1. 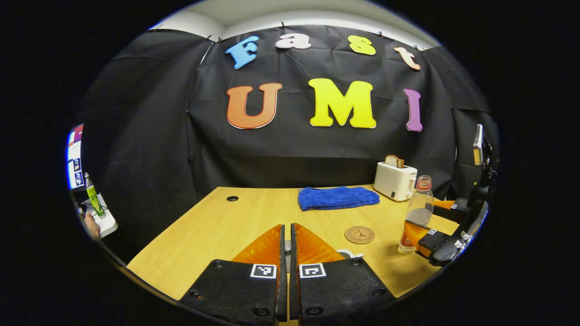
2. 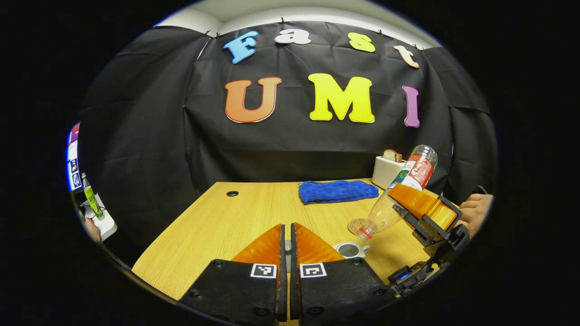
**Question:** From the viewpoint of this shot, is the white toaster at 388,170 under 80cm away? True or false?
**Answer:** True.

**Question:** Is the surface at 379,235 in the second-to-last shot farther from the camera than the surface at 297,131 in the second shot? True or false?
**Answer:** False.

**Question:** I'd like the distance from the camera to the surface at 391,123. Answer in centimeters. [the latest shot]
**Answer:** Approximately 58.6cm.

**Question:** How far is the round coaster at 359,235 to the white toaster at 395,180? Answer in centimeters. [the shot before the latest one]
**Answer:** Approximately 32.1cm.

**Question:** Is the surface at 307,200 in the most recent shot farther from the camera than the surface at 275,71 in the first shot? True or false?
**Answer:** False.

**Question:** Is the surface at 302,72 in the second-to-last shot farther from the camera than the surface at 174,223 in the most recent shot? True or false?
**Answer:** True.

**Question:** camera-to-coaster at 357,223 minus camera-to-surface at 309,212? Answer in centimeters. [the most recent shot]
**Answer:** Approximately -8.2cm.

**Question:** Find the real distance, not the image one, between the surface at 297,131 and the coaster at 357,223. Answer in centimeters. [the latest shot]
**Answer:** Approximately 50.1cm.

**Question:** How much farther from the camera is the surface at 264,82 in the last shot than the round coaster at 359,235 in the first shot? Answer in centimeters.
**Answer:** 31.2cm.

